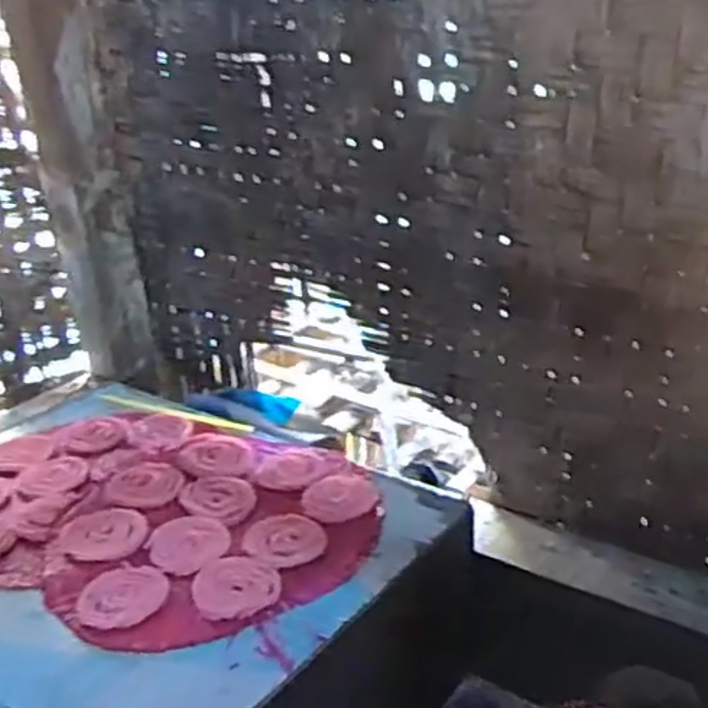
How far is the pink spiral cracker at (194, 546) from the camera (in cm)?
85.1
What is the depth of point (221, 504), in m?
0.910
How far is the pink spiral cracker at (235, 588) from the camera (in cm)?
79.0
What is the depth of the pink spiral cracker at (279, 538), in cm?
85.0
